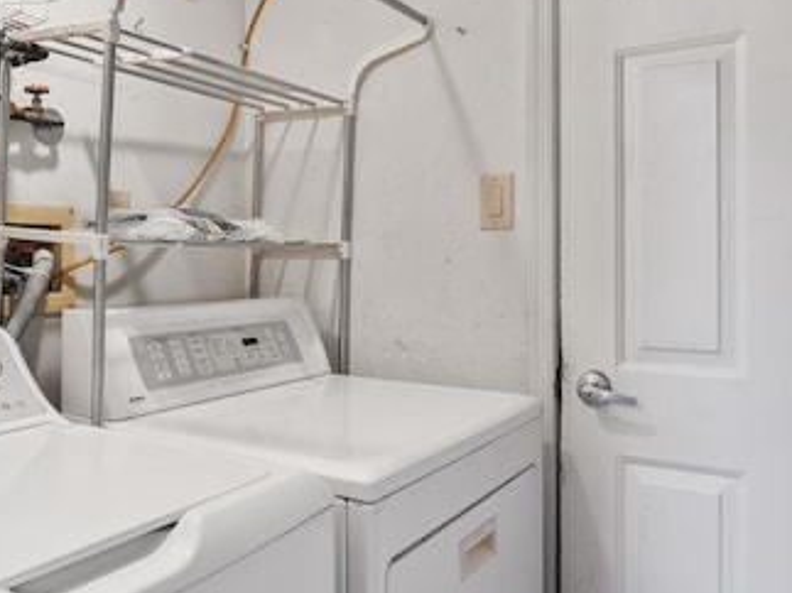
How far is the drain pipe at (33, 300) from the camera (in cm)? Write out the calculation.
Opposite edges: (49, 249), (13, 341)
Real size ≈ 19.5 cm
Size in pixels = √((49 - 13)² + (341 - 249)²) = 99 px
Focal length ≈ 770 px
Depth = focal length × real size / size in pixels = 770 × 19.5 / 99 = 151.7 cm
